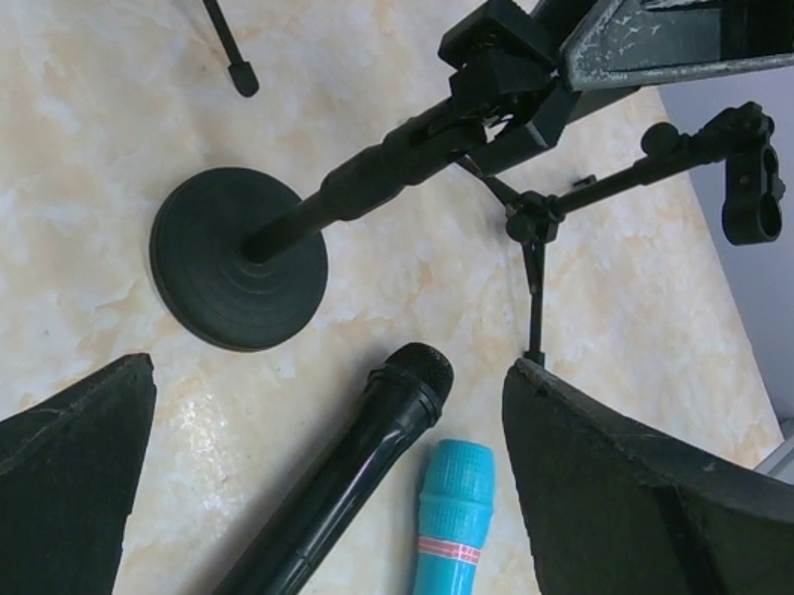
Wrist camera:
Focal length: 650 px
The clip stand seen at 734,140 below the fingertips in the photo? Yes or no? No.
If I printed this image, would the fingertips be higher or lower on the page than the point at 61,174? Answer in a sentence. In the image, the fingertips appear lower than the point at 61,174.
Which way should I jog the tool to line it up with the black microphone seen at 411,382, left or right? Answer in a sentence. With the gripper as reference, the black microphone sits to the right.
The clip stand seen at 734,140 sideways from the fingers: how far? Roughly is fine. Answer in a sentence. With respect to the gripper tips, the lateral displacement of the clip stand seen at 734,140 is 236 mm right.
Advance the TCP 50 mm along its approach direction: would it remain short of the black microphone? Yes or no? yes
